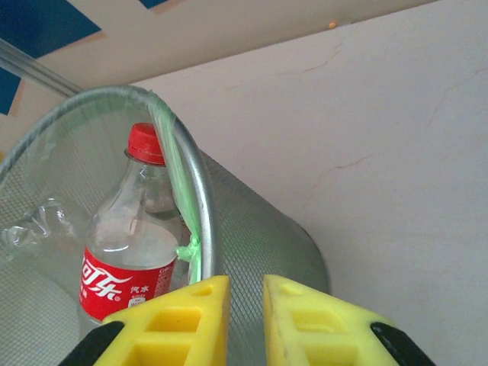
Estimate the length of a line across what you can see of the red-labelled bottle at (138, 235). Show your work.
True size: about 5.8 cm
Edges: (91, 225), (177, 245)
Size in the image = sqrt((177 - 91)^2 + (245 - 225)^2) = 88 px
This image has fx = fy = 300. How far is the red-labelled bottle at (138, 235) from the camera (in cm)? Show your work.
Distance = focal length * true size / size in the image = 300 * 5.8 / 88 = 19.8 cm
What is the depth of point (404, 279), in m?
0.319
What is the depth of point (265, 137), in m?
0.463
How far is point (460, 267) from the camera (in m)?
0.299
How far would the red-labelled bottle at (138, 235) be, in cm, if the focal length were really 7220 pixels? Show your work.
Distance = focal length * true size / size in the image = 7220 * 5.8 / 88 = 475.9 cm
